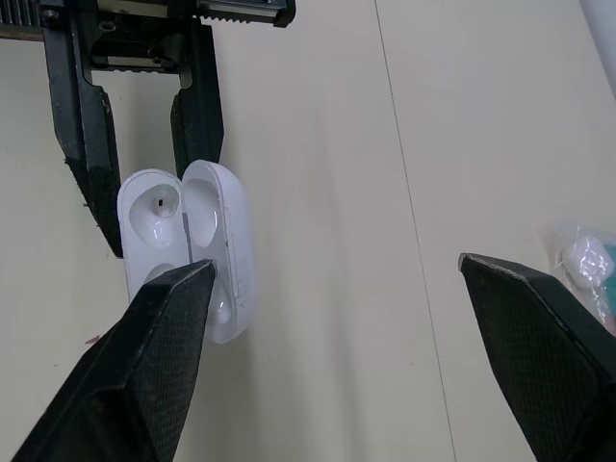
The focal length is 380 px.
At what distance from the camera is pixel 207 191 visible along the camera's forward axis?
107mm

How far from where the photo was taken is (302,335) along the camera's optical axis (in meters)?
0.24

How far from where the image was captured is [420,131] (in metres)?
0.34

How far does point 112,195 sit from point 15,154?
141 mm

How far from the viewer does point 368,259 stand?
0.908 ft

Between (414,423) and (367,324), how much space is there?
0.07 meters

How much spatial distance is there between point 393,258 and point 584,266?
0.20 m

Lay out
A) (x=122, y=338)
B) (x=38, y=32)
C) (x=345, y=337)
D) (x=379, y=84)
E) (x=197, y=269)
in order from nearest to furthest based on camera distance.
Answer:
(x=122, y=338) < (x=197, y=269) < (x=38, y=32) < (x=345, y=337) < (x=379, y=84)

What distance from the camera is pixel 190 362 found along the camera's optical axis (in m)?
0.08

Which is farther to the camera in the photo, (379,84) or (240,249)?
(379,84)

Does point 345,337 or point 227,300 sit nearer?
point 227,300

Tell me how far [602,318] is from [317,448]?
29.6 centimetres

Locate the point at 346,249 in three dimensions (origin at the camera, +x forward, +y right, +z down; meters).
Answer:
(0.271, 0.026, 0.011)

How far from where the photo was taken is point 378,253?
28.2cm

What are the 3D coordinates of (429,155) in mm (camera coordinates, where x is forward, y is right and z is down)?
(336, 107, -70)

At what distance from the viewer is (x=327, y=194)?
0.916 ft

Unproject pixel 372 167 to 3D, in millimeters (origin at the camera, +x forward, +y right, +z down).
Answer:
(305, 51, -53)

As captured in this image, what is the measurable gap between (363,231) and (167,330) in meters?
0.22

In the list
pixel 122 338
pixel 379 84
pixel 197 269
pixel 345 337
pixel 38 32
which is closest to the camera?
pixel 122 338

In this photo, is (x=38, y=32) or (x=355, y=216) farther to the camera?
(x=355, y=216)

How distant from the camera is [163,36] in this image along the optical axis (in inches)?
5.02

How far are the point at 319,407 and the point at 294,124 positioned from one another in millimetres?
198

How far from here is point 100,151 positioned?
107 mm
